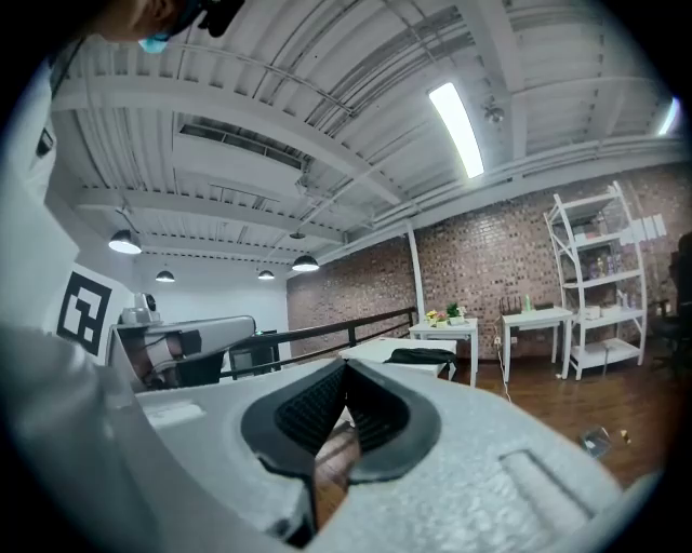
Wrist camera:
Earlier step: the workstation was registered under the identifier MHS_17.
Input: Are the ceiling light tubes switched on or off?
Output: The ceiling light tubes are switched on.
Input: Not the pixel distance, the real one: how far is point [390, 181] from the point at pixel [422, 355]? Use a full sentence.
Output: A string stretched from point [390, 181] to the point at pixel [422, 355] would measure 2.53 m.
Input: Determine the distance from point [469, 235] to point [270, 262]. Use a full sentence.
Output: The actual distance between point [469, 235] and point [270, 262] is close to 6.50 m.
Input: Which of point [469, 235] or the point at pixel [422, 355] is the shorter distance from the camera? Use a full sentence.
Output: Point [469, 235] and the point at pixel [422, 355] differ in depth, and the closer of them is the point at pixel [422, 355].
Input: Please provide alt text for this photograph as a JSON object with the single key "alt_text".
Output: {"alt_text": "Fisheye view past a gripper into a room with a brick wall, white tables, a white shelving unit and a wooden floor."}
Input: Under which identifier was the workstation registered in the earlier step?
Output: MHS_17
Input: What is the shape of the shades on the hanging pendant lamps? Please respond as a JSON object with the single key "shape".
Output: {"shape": "dome"}
